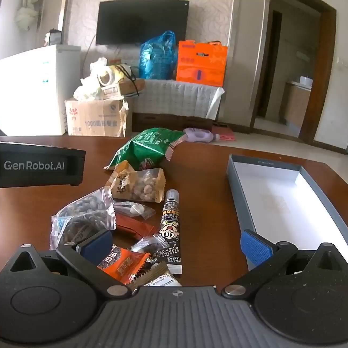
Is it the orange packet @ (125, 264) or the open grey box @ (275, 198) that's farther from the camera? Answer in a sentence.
Given the orange packet @ (125, 264) and the open grey box @ (275, 198), the farther one from the lens is the open grey box.
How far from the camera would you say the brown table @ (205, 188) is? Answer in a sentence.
The brown table @ (205, 188) lies at roughly 35.9 cm from the camera.
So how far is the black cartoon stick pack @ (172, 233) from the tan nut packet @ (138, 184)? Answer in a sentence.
The Euclidean distance from the black cartoon stick pack @ (172, 233) to the tan nut packet @ (138, 184) measures 9.7 cm.
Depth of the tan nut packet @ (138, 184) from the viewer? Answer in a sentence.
Seen from the camera, the tan nut packet @ (138, 184) lies at a depth of 30.0 cm.
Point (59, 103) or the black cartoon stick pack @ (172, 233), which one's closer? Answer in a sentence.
Comparing the black cartoon stick pack @ (172, 233) and point (59, 103), the smaller distance from the camera belongs to the black cartoon stick pack @ (172, 233).
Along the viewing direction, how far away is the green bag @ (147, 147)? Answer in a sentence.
In camera coordinates, the green bag @ (147, 147) has a depth of 33.5 cm.
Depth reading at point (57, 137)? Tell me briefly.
The z-distance from the camera to point (57, 137) is 51.0 cm.
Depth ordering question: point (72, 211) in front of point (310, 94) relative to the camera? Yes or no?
yes
